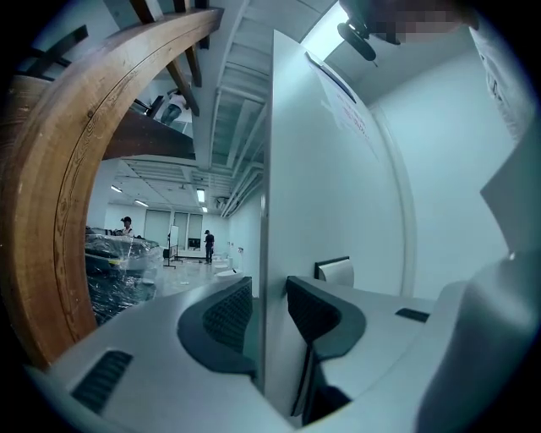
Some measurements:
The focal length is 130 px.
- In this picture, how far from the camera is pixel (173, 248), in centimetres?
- 336.6 centimetres.
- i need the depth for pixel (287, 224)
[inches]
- 4.5 inches.
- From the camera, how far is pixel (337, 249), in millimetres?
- 148 millimetres.
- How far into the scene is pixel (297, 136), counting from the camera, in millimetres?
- 137 millimetres.
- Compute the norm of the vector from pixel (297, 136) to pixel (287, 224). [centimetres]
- 10.7 centimetres.
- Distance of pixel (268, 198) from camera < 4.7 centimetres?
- No.
